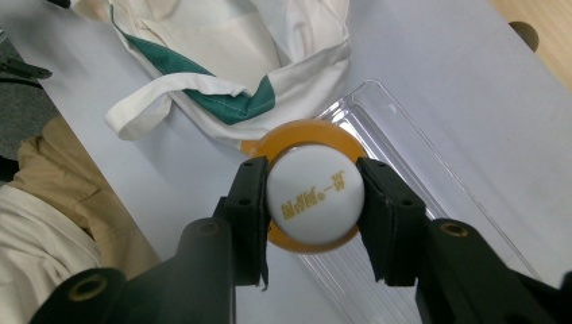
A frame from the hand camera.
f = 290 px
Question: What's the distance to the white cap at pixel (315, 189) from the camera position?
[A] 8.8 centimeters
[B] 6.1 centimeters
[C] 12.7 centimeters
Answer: [A] 8.8 centimeters

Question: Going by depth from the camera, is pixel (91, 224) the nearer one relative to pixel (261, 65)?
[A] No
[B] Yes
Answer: [A] No

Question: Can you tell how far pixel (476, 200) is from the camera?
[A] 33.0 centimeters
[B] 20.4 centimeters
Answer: [A] 33.0 centimeters

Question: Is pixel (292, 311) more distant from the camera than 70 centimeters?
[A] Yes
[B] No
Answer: [B] No

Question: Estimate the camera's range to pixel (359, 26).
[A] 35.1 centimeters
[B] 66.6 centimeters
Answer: [A] 35.1 centimeters

